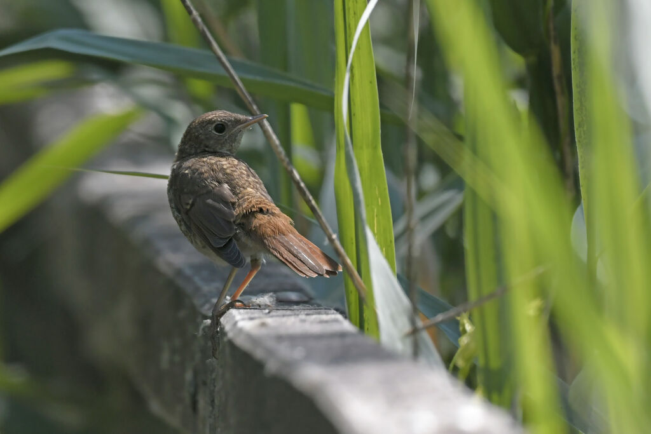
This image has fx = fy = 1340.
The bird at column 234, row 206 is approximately 57 mm in width.
